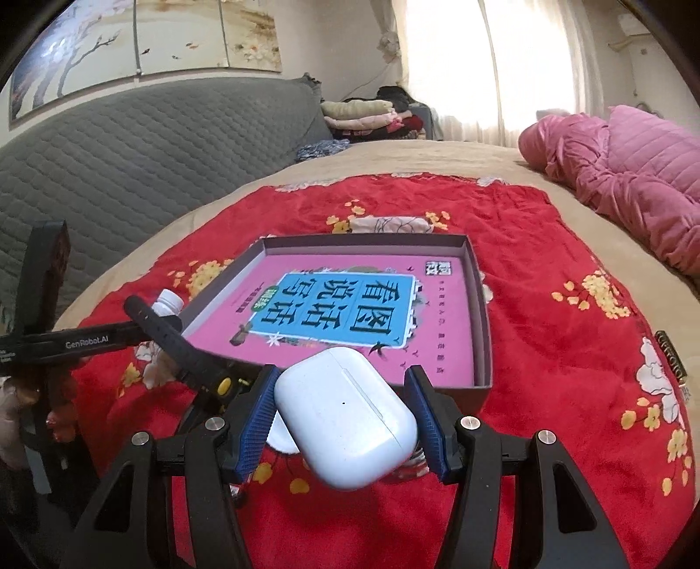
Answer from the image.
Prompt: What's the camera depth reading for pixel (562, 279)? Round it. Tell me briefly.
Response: The camera sees pixel (562, 279) at a depth of 10 inches.

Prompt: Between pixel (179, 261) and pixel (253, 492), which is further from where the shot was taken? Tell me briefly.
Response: From the camera's viewpoint, the farther of pixel (253, 492) and pixel (179, 261) is pixel (179, 261).

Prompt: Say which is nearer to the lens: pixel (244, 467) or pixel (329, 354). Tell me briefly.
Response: Between pixel (329, 354) and pixel (244, 467), the nearer to the camera turns out to be pixel (244, 467).

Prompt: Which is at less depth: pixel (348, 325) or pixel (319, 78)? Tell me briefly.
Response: Between pixel (319, 78) and pixel (348, 325), the nearer to the camera turns out to be pixel (348, 325).

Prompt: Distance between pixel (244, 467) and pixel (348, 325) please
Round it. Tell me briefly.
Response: Pixel (244, 467) and pixel (348, 325) are 8 inches apart.

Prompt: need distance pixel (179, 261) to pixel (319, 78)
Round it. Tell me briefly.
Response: The vector from pixel (179, 261) to pixel (319, 78) has a length of 93 inches.

